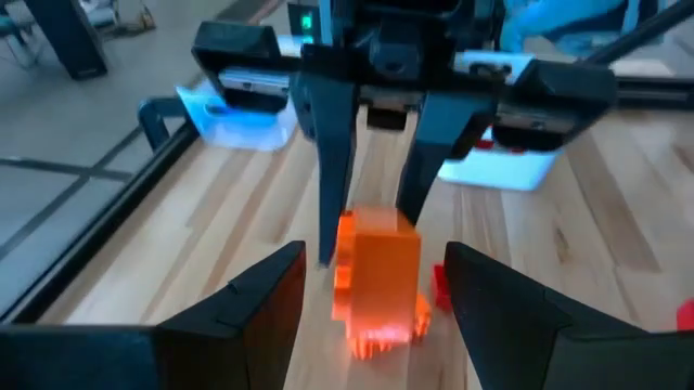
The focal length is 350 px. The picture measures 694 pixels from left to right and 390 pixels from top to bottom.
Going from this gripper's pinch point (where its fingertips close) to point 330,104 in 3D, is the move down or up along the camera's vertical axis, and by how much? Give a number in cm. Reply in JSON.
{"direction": "up", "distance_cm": 5.8}

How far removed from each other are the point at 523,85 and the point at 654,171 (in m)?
0.41

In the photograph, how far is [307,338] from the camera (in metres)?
0.28

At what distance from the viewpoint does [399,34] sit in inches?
5.57

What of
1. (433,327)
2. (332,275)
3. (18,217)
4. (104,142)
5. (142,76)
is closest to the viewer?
(433,327)

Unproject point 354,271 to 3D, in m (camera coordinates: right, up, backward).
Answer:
(0.001, -0.021, -0.100)

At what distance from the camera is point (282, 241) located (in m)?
0.36

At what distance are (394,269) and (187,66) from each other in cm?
308.9

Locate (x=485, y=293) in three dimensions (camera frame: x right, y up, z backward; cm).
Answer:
(3.2, -2.2, -8.2)

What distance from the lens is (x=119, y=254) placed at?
351 millimetres

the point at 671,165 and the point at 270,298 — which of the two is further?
the point at 671,165

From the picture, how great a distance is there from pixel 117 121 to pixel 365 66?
2.52m

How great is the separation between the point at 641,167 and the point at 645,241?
0.426 ft

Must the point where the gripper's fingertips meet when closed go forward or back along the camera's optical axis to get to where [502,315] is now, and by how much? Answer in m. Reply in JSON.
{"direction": "back", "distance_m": 0.035}

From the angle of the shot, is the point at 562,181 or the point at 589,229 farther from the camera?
the point at 562,181

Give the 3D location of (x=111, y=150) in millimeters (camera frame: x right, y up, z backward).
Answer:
(-1343, 273, -1960)

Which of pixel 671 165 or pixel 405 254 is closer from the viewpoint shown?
pixel 405 254

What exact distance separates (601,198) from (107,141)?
7.752 ft

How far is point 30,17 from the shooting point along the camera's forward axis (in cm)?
269.9

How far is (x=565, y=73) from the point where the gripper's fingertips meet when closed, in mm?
102

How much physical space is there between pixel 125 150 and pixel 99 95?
2.694ft

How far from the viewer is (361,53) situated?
0.506ft

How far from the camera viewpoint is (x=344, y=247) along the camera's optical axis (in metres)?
0.10

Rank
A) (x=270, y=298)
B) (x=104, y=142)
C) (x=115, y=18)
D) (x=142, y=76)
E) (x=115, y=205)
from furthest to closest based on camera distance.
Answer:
(x=115, y=18)
(x=142, y=76)
(x=104, y=142)
(x=115, y=205)
(x=270, y=298)

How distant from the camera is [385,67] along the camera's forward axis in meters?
0.14

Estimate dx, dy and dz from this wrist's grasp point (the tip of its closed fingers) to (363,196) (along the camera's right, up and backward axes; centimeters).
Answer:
(0.6, 2.1, -29.4)

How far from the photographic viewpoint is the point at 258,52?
0.16 meters
